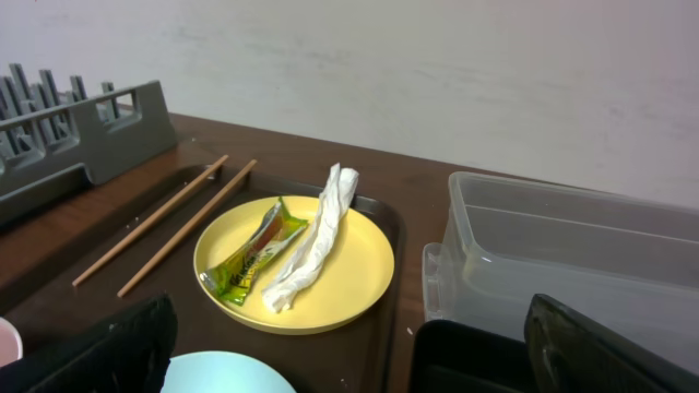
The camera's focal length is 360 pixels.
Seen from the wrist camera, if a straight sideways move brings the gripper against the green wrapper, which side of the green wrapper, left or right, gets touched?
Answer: right
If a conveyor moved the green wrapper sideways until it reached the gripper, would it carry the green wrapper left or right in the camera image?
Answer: right
